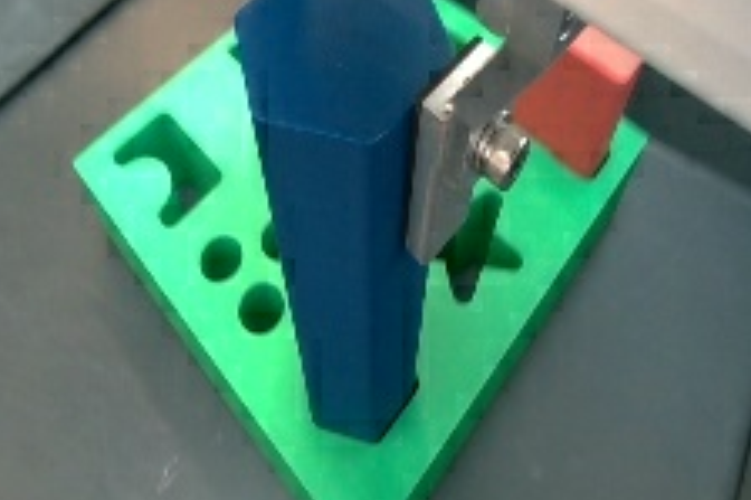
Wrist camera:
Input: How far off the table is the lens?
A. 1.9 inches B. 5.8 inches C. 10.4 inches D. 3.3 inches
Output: C. 10.4 inches
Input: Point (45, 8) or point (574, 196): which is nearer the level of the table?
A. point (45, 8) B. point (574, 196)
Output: A. point (45, 8)
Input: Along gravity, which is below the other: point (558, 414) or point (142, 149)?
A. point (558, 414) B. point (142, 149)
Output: A. point (558, 414)
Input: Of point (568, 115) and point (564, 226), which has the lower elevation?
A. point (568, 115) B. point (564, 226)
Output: B. point (564, 226)
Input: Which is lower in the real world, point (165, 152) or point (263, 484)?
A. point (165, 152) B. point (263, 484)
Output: B. point (263, 484)
